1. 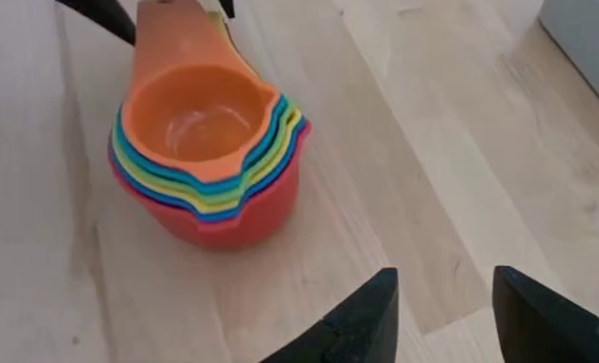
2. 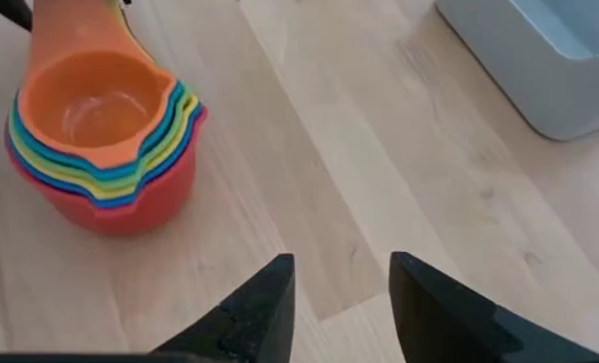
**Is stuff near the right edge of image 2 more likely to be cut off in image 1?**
Yes

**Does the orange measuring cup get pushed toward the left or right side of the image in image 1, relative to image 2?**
Right

